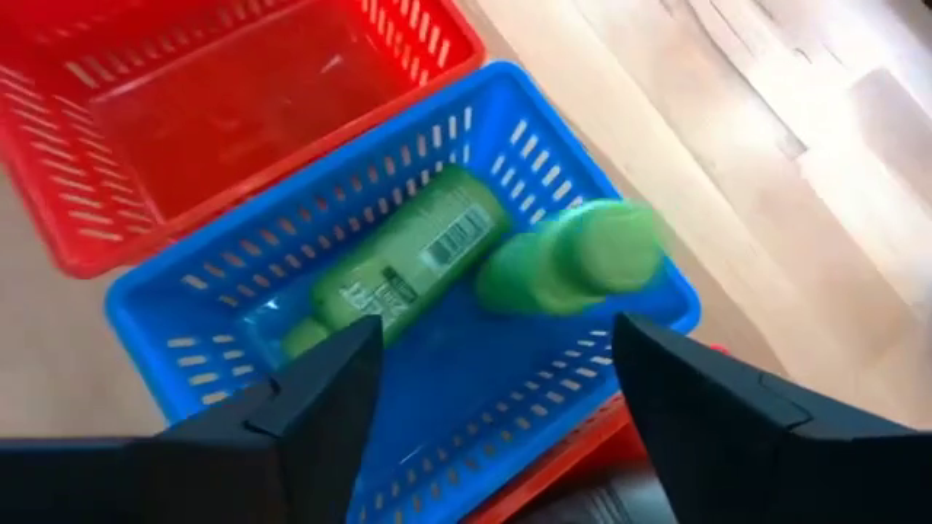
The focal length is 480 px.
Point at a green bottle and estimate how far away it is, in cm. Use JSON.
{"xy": [396, 274], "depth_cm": 17.5}
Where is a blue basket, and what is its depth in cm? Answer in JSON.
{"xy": [497, 380], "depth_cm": 19.7}
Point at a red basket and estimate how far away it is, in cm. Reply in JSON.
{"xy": [176, 99], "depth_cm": 21.0}
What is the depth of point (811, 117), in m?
0.246
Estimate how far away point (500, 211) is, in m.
0.188
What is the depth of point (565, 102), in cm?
23.4
